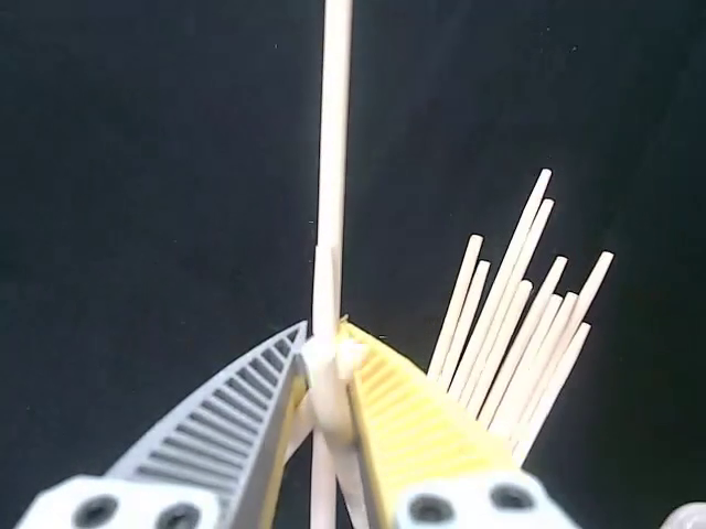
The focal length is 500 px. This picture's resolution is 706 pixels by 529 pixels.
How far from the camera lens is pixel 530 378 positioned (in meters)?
0.230

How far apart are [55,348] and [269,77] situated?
16.6 cm

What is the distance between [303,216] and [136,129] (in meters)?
0.093

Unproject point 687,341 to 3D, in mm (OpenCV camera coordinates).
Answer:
(158, 38, 228)

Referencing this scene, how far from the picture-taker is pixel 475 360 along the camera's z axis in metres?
0.231

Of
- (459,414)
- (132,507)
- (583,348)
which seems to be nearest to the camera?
(132,507)

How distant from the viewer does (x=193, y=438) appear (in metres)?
0.091

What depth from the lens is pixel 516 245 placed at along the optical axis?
23.5cm

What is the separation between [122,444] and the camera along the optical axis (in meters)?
0.236

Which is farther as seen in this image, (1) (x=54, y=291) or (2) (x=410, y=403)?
(1) (x=54, y=291)

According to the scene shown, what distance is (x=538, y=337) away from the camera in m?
0.231

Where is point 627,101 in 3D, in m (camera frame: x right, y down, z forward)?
(0.135, -0.074, 0.237)

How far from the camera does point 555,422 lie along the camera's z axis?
0.228 m

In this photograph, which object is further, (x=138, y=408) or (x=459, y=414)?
(x=138, y=408)

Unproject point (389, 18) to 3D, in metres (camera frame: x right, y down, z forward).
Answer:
(0.024, -0.117, 0.244)

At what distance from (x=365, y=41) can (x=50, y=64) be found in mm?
158

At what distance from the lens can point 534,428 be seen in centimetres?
22.8

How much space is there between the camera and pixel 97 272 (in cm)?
24.3

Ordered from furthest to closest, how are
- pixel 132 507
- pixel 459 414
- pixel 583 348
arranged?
pixel 583 348, pixel 459 414, pixel 132 507

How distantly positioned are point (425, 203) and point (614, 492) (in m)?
0.155

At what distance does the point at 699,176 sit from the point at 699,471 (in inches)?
5.28

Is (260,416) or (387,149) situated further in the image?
(387,149)
